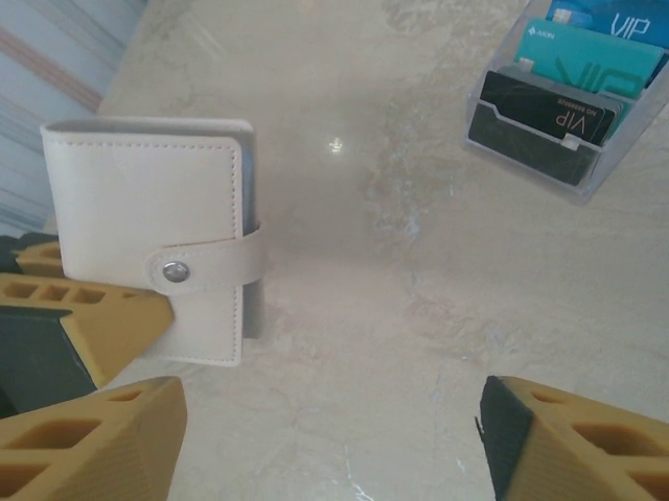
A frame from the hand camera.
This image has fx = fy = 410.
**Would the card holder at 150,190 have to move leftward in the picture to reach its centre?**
no

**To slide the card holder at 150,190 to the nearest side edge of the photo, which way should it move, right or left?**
left

